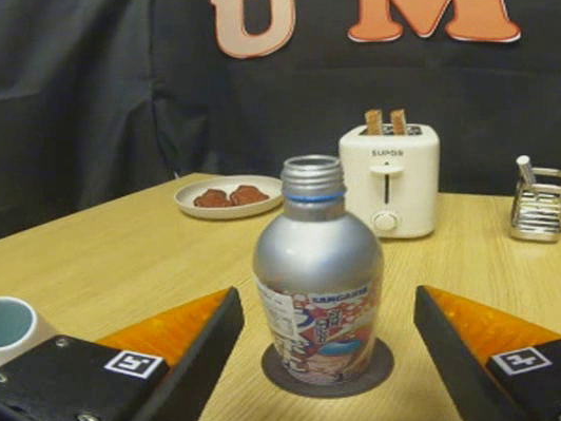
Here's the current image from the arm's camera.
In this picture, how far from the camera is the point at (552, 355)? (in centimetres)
The depth is 6.9 centimetres.
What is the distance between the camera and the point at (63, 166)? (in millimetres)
Roughly 820 millimetres from the viewpoint.
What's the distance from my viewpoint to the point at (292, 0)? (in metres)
Estimated at 0.694 metres.
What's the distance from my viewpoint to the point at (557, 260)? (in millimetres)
Maybe 312 millimetres.
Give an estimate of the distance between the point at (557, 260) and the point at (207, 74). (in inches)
About 38.9 inches, straight-line.
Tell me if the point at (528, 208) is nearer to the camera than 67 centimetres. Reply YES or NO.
YES.
